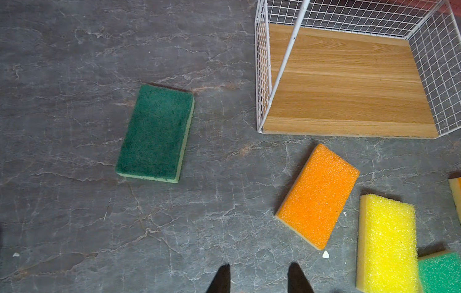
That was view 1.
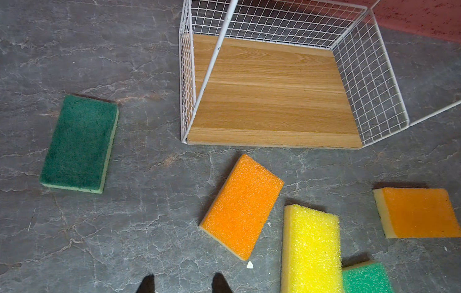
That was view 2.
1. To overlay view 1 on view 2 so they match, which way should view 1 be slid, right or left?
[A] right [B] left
B
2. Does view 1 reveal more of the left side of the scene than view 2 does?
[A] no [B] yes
B
